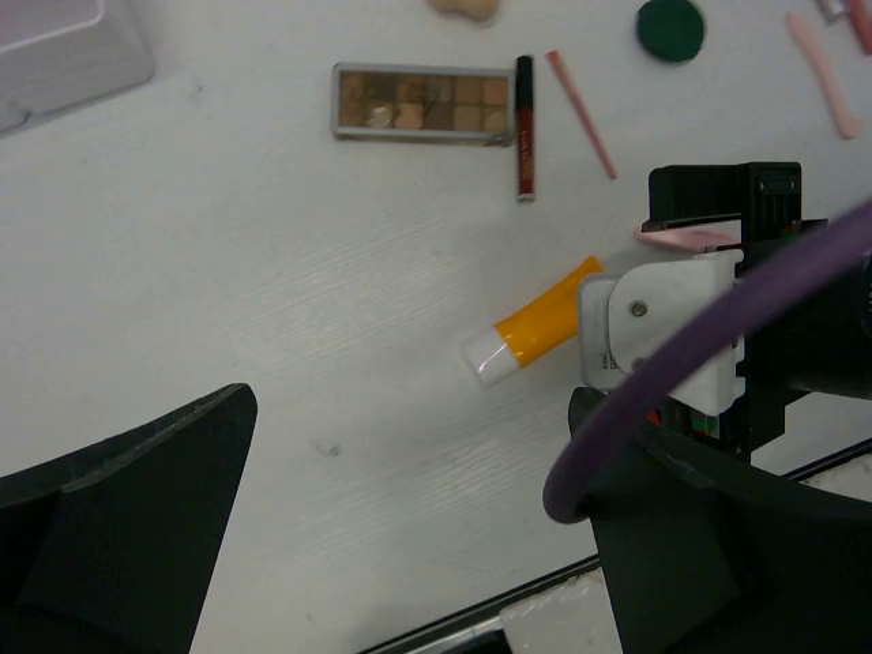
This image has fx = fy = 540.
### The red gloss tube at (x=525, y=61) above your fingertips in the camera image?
yes

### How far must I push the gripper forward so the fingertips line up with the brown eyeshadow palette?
11.2 inches

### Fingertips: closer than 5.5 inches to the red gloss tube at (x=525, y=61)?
no

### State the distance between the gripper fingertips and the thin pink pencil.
13.3 inches

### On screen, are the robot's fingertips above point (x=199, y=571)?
yes

